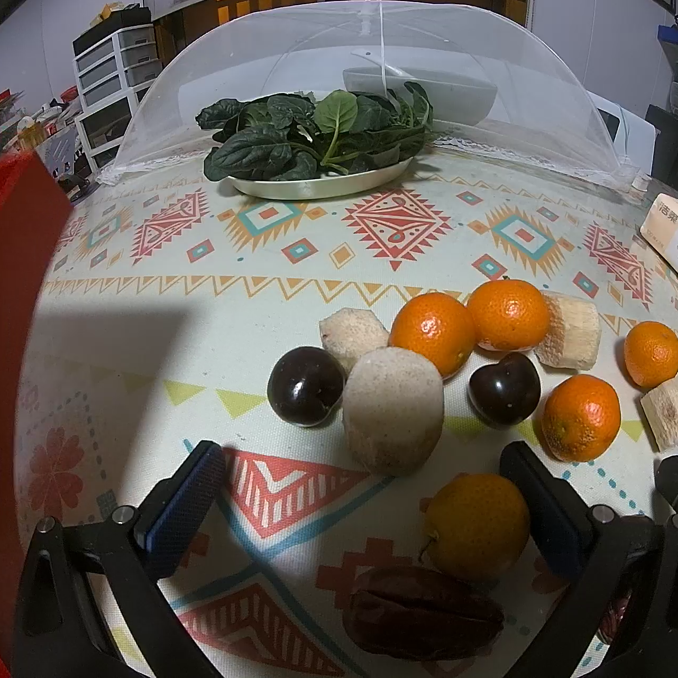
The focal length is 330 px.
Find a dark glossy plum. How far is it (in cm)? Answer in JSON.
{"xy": [305, 385], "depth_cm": 10.8}
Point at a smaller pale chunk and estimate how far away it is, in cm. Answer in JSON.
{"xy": [353, 332], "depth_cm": 12.4}
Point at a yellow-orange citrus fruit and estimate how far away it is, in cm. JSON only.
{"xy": [582, 416], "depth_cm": 9.1}
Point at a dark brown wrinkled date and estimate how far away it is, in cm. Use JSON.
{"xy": [405, 612], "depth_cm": 6.6}
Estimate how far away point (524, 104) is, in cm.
25.5
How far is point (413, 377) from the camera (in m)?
0.098
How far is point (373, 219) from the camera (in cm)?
20.6
